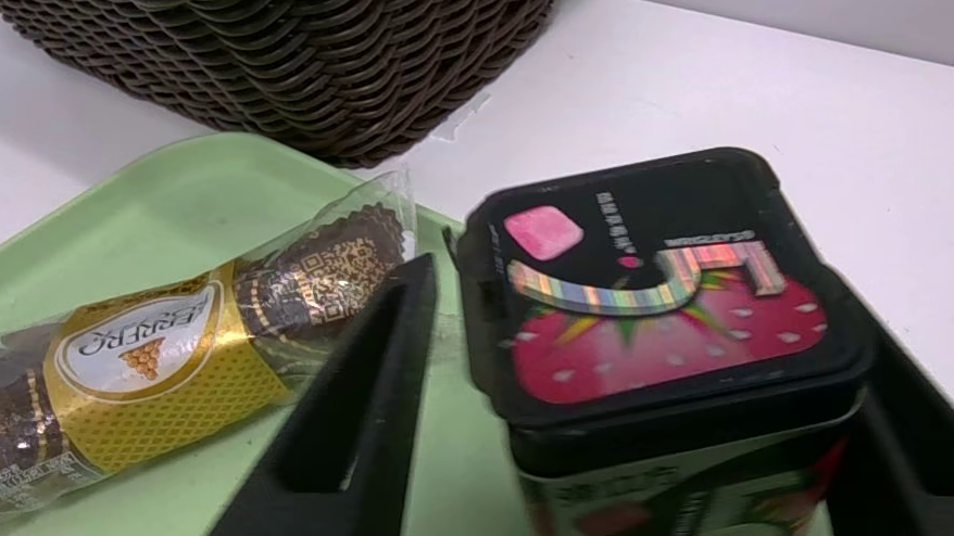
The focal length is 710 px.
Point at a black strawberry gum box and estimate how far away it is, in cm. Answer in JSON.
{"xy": [664, 323], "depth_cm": 8.0}
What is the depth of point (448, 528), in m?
0.155
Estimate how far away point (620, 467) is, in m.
0.079
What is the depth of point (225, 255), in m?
0.223
